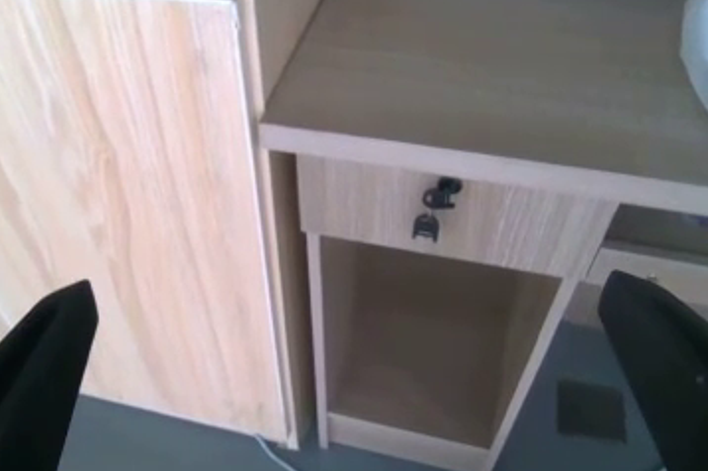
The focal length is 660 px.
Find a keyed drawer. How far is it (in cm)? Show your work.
Location: (511, 226)
Endpoints: (302, 192), (598, 241)
Size in the image = sqrt((598 - 302)^2 + (241 - 192)^2) = 300 px
Actual size ≈ 28.5 cm
Distance from the camera = focal length * actual size / size in the image = 660 * 28.5 / 300 = 62.7 cm
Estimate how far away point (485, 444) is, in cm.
101.6
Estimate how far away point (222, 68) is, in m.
0.552
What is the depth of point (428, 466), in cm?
114.4
